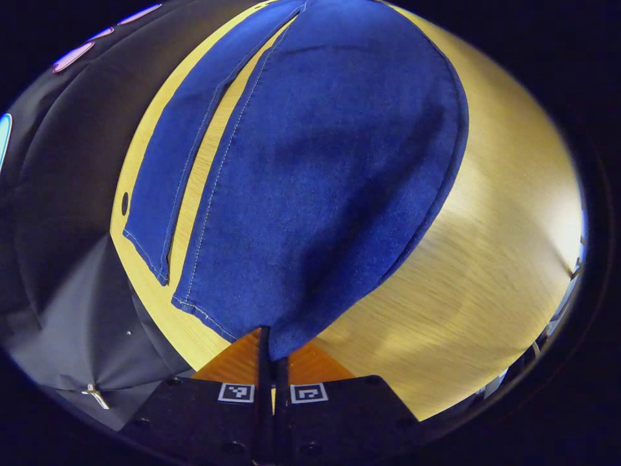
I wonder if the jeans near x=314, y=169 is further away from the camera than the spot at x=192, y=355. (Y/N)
N.
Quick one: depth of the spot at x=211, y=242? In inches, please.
Around 6.2 in.
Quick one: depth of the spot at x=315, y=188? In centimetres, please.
Around 11.6 cm.
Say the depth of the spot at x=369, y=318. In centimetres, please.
Around 10.6 cm.
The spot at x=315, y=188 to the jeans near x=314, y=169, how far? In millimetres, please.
Around 13 mm.
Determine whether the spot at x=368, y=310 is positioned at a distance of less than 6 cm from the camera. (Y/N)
N.
